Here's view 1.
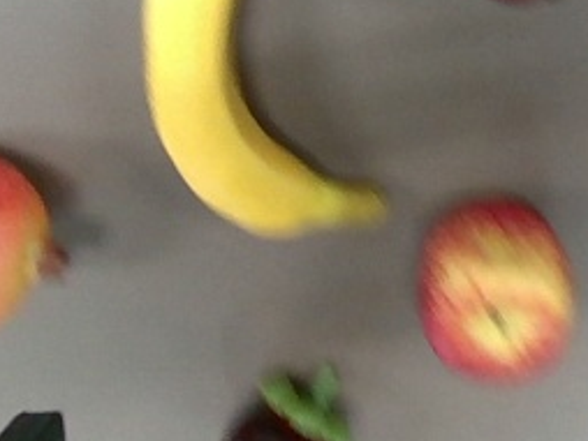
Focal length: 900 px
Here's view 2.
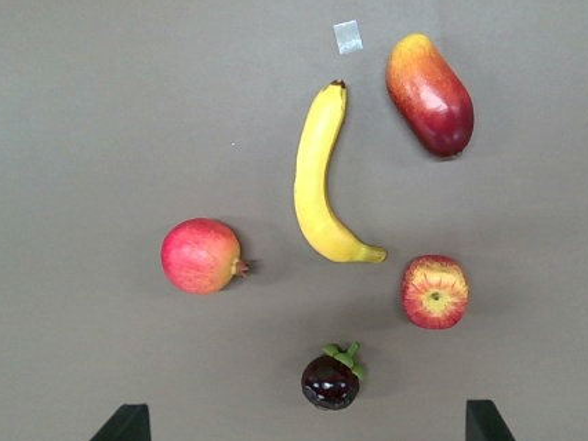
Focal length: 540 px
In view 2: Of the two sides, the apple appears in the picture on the right.
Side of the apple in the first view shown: right.
